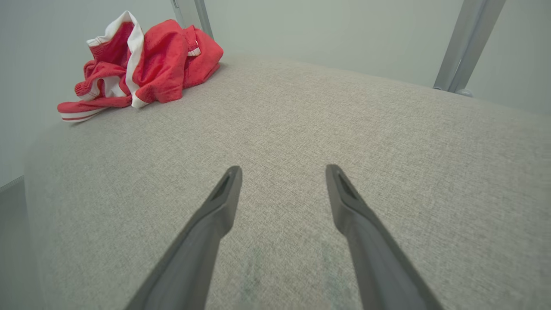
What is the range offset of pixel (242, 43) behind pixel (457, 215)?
About 80.1 cm.
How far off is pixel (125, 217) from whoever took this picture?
About 19.0 cm.
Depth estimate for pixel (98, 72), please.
About 31.4 cm.
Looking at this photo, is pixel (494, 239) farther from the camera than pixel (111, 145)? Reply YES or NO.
NO.
